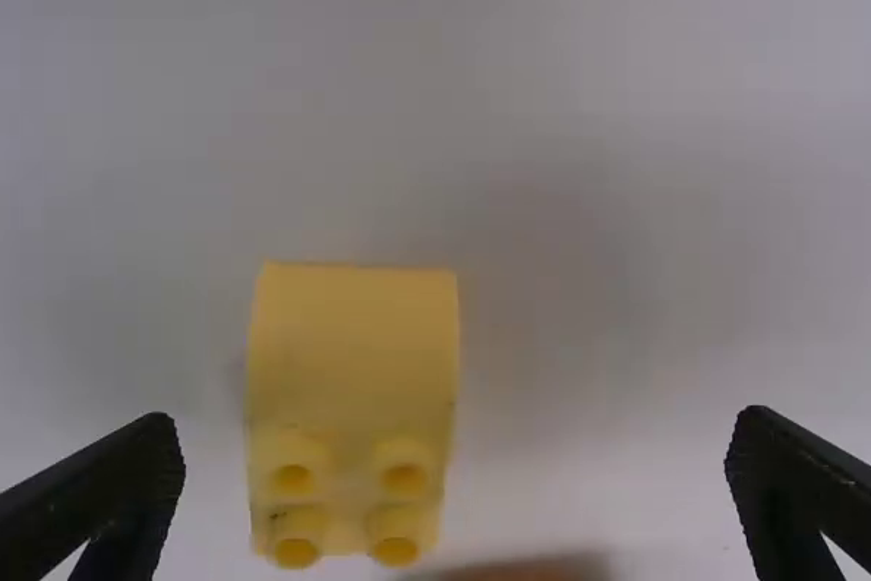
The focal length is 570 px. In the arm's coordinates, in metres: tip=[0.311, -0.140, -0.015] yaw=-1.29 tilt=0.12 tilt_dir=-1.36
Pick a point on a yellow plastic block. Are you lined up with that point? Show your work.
Yellow plastic block: pixel (352, 347)
Going straight down, the gripper lands at: (457, 442)
Error right in the picture ≈ -0.016 m
Error up in the picture ≈ 0.021 m
Picture right, in the arm's axes = (cos(yaw), sin(yaw)) = (cos(-1.29), sin(-1.29)) = (0.277, -0.961)
Picture up, in the arm's axes = (-sin(yaw), cos(yaw)) = (0.961, 0.277)
Move = error right × picture right + error up × picture up = -0.016 × (0.277, -0.961) + 0.021 × (0.961, 0.277) = (0.016, 0.021) m
New position = tip + move = (0.311, -0.140) + (0.016, 0.021) = (0.327, -0.119) m
Distance to move = √(0.016² + 0.021²) = 0.026 m
Lined up (within 0.02 m)? 0.026 ≥ 0.02, so no
